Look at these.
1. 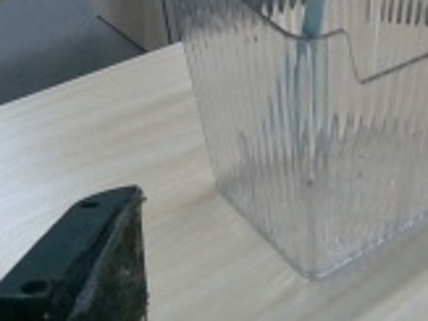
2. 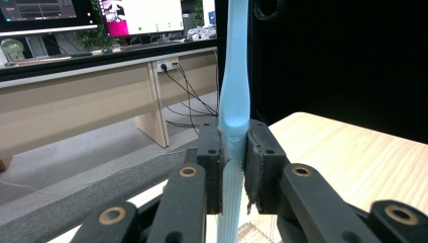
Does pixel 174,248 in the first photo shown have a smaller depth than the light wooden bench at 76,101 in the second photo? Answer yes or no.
yes
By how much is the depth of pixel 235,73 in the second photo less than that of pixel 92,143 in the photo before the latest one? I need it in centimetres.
23.8 cm
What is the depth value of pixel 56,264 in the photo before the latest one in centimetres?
7.5 cm
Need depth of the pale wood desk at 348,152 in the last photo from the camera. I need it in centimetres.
41.9 cm
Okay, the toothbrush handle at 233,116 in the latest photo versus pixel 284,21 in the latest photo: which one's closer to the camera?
the toothbrush handle at 233,116 in the latest photo
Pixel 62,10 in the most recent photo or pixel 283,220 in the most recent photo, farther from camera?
pixel 62,10 in the most recent photo
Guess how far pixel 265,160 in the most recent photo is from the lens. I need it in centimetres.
7.6 cm
